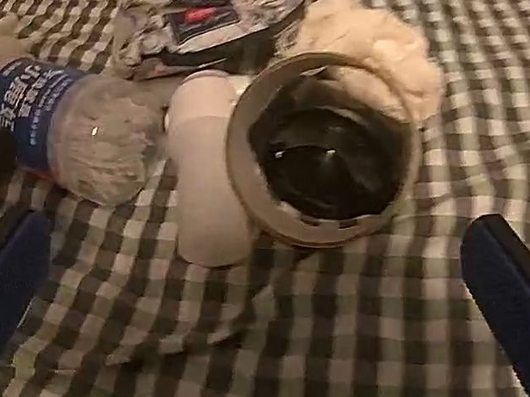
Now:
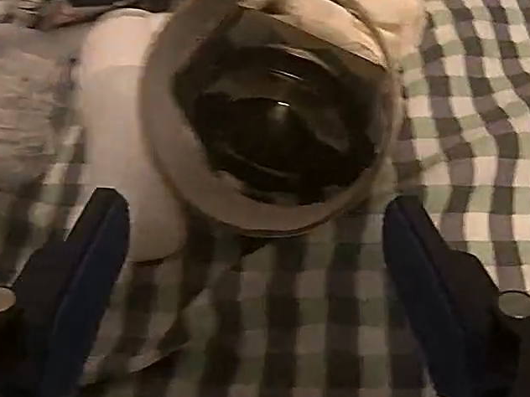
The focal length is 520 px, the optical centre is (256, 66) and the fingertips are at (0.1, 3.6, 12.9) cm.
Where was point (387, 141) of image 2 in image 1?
[407, 181]
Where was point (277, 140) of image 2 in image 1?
[325, 178]
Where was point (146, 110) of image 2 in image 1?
[229, 153]
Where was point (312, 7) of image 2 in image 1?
[356, 76]
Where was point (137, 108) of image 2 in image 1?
[224, 151]
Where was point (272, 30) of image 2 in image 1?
[325, 94]
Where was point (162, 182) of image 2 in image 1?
[239, 206]
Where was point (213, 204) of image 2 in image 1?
[276, 224]
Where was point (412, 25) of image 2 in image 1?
[433, 93]
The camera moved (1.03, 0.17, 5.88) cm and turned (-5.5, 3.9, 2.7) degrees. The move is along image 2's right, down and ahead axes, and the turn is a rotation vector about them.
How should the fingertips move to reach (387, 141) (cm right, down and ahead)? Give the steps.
Match in image 1: (407, 181)
Lens distortion: too large to triangulate
Depth by eye ~ 16.8 cm
Right of the camera ~ 4.4 cm
Down from the camera ~ 2.5 cm
From the fingertips = (right, down, depth) - fingertips = (4.4, 2.5, 16.8) - (0.1, 3.6, 12.9) = (4.3, -1.1, 3.9) cm
Between the fingers? no
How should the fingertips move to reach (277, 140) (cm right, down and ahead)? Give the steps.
Match in image 1: (325, 178)
Lens distortion: too large to triangulate
Depth by eye ~ 17.9 cm
Right of the camera = (x - centre x) * depth / focal length = (277 - 256) * 17.9 / 520 = 0.7 cm
Down from the camera = (y - centre y) * depth / focal length = (140 - 66) * 17.9 / 520 = 2.5 cm
From the fingertips = (right, down, depth) - fingertips = (0.7, 2.5, 17.9) - (0.1, 3.6, 12.9) = (0.6, -1.1, 5.0) cm
Between the fingers? no
